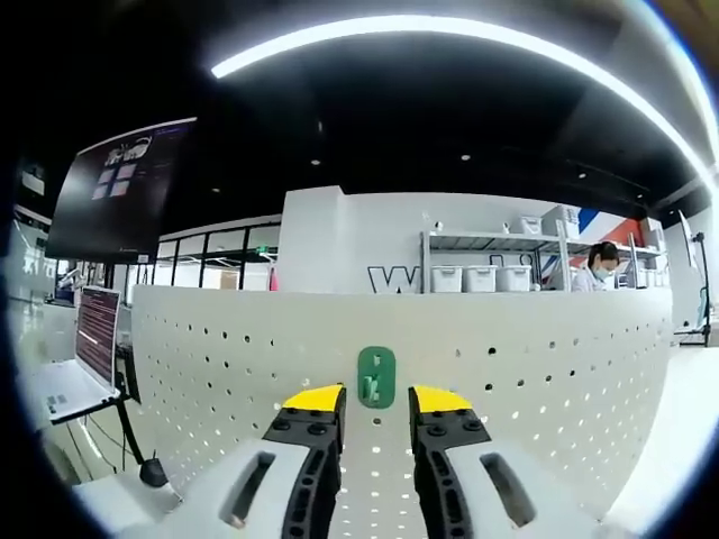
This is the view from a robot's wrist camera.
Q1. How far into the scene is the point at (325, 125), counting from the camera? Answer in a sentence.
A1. The estimated depth of the point at (325, 125) from the camera is 194.8 cm.

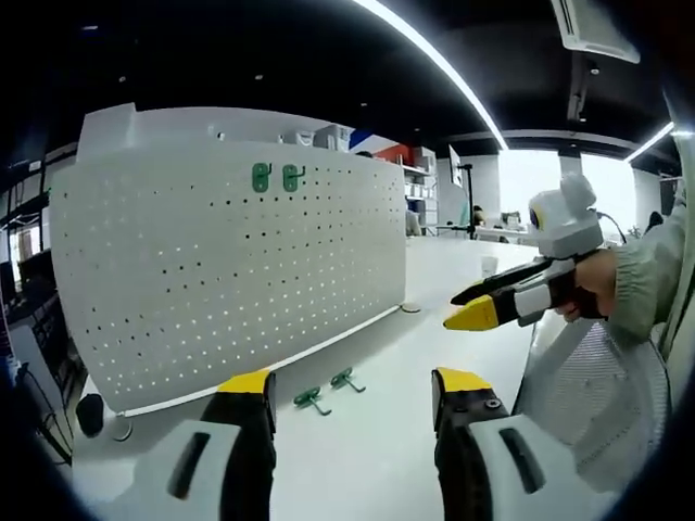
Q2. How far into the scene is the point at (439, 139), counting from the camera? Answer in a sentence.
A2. The estimated depth of the point at (439, 139) from the camera is 431.9 cm.

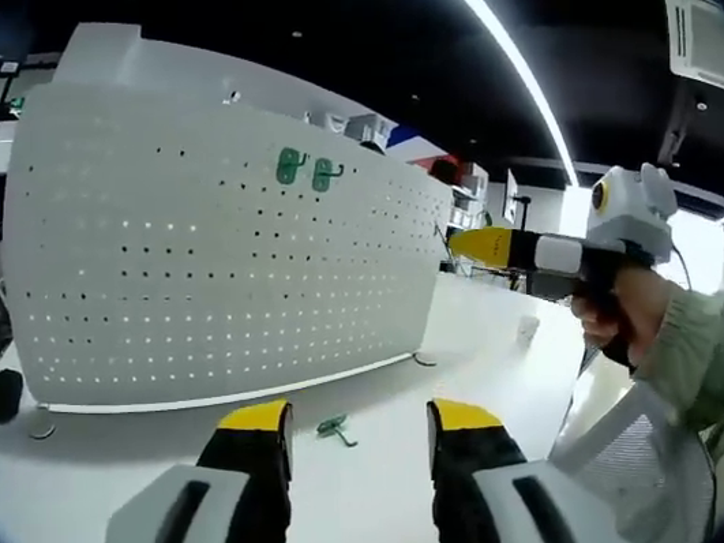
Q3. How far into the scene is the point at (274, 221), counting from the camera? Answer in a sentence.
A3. The estimated depth of the point at (274, 221) from the camera is 33.0 cm.

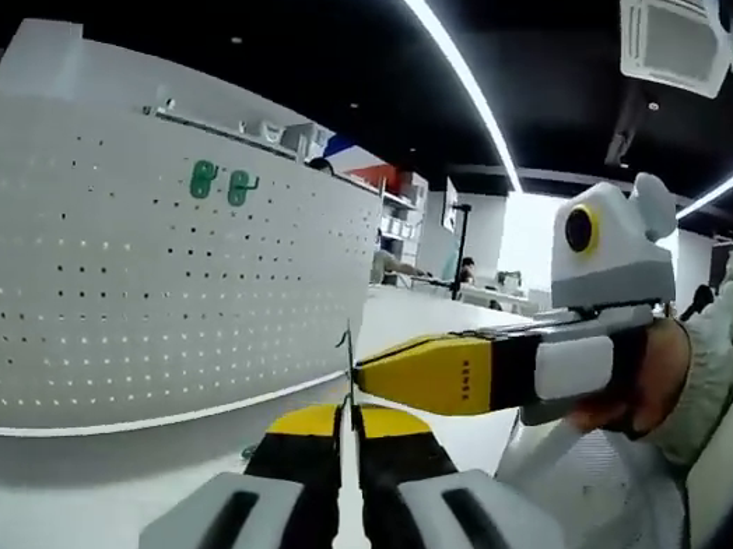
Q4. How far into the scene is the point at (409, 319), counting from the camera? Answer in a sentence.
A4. The estimated depth of the point at (409, 319) from the camera is 124.3 cm.

